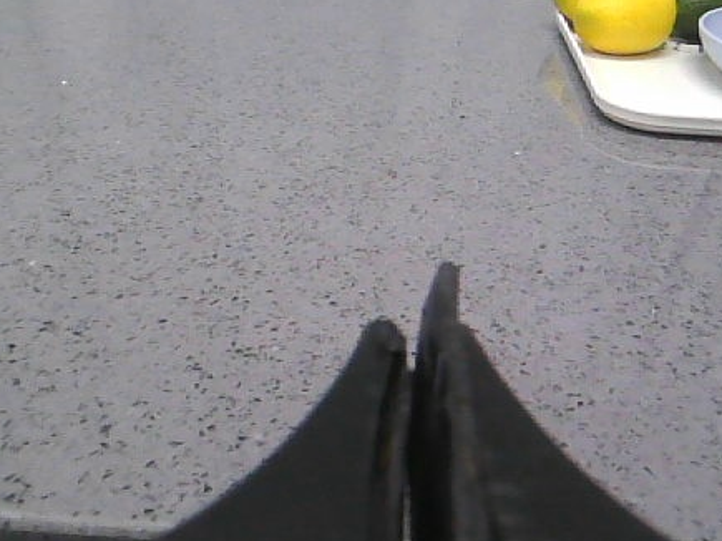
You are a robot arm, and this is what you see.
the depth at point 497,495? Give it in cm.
Looks like 7.5 centimeters.

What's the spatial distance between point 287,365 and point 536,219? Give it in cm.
Estimated: 13.8 centimeters.

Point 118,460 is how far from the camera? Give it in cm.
It's about 21.6 centimeters away.

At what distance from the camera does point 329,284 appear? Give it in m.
The depth is 0.289 meters.

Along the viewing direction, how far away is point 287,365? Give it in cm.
About 24.9 centimeters from the camera.

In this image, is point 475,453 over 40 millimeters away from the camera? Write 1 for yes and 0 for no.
1

